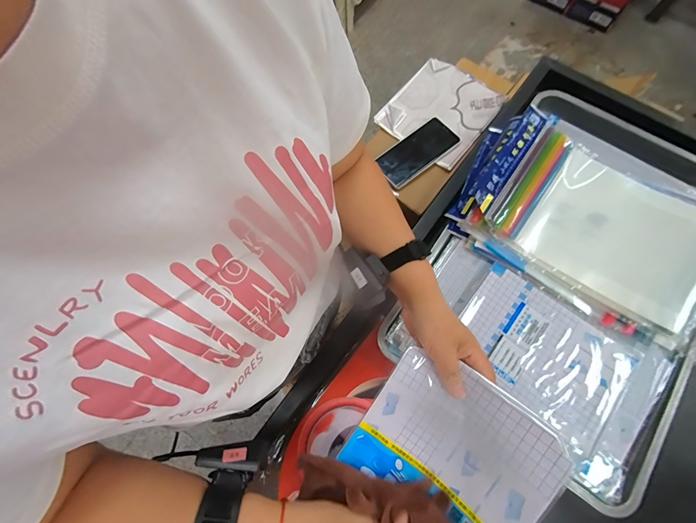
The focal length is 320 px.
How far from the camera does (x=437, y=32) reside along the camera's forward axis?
167.3 cm

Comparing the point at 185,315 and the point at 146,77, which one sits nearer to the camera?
the point at 146,77

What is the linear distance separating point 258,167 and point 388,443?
324mm

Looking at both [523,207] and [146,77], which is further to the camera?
[523,207]

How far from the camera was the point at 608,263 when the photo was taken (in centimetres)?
49.2

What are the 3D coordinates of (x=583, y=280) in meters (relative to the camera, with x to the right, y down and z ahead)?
(0.356, 0.029, 0.490)

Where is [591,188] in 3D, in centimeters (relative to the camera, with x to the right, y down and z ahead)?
(39.0, -11.6, 51.9)

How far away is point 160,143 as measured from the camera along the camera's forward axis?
0.536 feet

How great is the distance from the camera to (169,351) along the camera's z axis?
0.628 feet

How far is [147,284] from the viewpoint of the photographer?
180mm

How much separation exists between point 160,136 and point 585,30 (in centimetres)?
233.6

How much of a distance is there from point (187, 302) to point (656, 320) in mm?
596

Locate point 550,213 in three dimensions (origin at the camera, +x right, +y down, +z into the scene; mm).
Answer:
(322, -77, 517)

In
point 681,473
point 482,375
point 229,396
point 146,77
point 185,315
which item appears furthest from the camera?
point 681,473

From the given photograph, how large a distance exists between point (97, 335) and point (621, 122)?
826 mm

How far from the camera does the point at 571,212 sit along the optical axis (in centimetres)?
51.7

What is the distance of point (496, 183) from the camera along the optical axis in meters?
0.504

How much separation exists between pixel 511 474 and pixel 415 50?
1.867 metres

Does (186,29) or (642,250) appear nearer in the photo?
(186,29)

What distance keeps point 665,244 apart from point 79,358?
2.267ft

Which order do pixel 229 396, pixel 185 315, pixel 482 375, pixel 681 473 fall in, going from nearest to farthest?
1. pixel 185 315
2. pixel 229 396
3. pixel 482 375
4. pixel 681 473

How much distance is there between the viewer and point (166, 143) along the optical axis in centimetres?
16.6

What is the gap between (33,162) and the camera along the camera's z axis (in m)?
0.126
